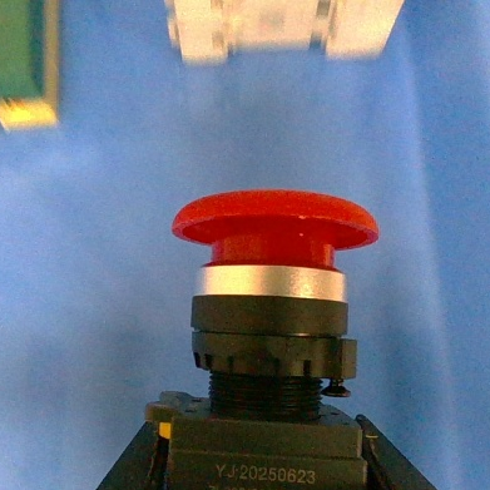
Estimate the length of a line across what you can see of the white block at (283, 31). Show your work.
Physical size ≈ 7.7 cm
Endpoints: (169, 31), (390, 31)
Size in the image = 390 − 169 = 221 px
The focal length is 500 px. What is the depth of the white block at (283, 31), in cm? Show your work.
Distance = focal length × physical size / size in the image = 500 × 7.7 / 221 = 17.4 cm
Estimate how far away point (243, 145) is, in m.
0.178
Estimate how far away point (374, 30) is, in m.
0.172
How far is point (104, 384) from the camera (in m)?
0.162
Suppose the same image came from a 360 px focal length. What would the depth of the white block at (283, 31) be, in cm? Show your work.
Distance = focal length × physical size / size in the image = 360 × 7.7 / 221 = 12.5 cm
